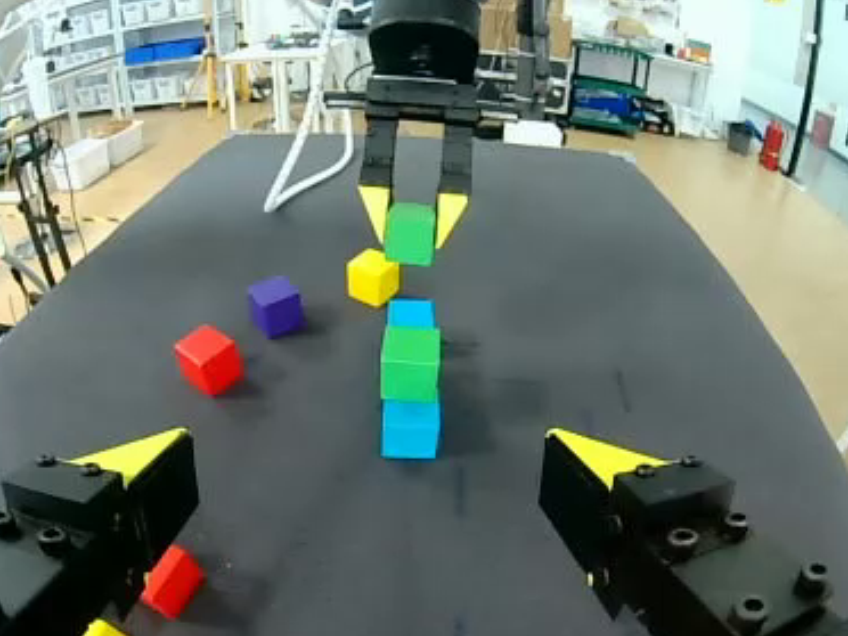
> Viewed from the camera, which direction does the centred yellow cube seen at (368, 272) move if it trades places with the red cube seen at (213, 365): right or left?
Left
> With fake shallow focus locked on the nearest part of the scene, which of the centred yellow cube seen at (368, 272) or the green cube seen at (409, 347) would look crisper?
The green cube
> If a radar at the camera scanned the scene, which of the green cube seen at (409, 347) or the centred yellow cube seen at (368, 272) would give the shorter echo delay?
The green cube
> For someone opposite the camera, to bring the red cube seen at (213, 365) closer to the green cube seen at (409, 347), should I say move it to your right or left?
Left
